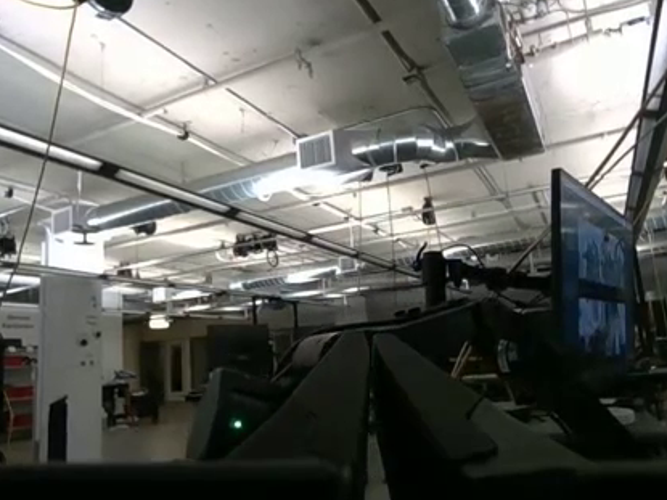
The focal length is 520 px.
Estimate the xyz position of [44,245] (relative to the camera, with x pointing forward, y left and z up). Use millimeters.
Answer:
(4441, 2511, 40)

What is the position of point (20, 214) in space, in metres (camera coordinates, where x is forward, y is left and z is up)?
(4.374, 2.681, 0.301)

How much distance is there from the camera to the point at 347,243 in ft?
16.572

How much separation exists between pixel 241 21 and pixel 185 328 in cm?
271.8

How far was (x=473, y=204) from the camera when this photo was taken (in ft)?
16.309

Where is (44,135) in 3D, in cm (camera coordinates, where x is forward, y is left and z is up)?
(332.3, 187.1, 73.6)

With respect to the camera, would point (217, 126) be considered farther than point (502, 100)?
Yes

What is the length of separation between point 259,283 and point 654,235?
3.564 m

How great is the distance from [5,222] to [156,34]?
9.000ft

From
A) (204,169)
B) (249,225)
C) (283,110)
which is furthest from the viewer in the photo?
(249,225)

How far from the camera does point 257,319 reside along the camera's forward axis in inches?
184.85

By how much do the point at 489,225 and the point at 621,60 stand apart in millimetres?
2146

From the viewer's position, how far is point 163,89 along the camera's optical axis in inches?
122.18

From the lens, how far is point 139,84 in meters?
3.034

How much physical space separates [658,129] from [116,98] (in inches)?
127.67

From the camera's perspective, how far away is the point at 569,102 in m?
3.446

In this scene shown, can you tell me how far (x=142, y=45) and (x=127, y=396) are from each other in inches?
110.92

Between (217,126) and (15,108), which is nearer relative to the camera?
(15,108)

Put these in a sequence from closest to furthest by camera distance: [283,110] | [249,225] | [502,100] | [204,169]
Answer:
1. [502,100]
2. [283,110]
3. [204,169]
4. [249,225]

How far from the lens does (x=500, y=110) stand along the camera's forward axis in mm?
2979

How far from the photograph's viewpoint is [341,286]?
4.924 metres

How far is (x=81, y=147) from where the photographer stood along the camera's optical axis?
11.740 feet
